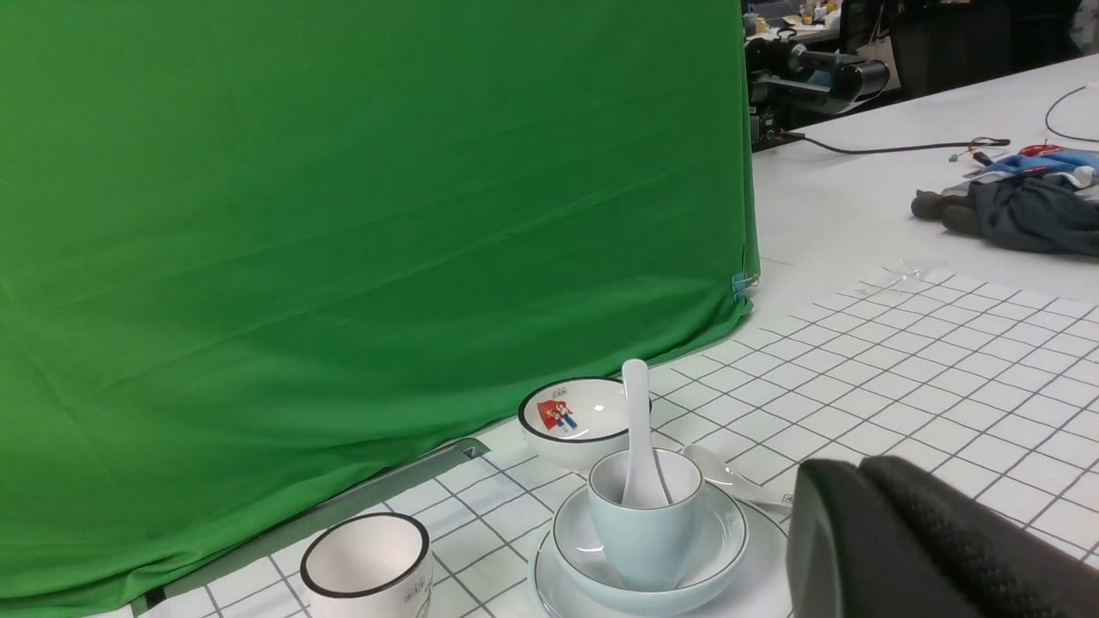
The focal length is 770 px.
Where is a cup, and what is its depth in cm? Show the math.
Position in the image: (367, 559)
Endpoints: (300, 565), (432, 565)
Apparent size = 432 - 300 = 132 px
True size: about 7.8 cm
Distance = focal length * true size / apparent size = 770 * 7.8 / 132 = 45.5 cm
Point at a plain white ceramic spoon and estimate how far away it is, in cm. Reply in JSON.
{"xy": [646, 492], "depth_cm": 52.0}
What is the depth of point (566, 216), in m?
0.748
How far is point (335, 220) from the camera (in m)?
0.623
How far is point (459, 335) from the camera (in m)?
0.709
